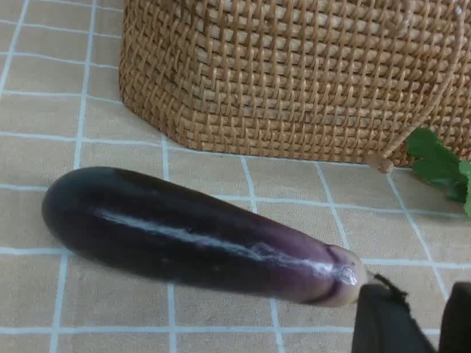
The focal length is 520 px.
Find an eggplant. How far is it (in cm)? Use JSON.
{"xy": [192, 242], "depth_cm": 21.4}
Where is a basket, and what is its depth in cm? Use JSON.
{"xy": [336, 63], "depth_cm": 27.0}
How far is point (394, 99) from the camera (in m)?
0.29
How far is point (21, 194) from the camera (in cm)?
26.5
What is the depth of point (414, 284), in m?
0.28
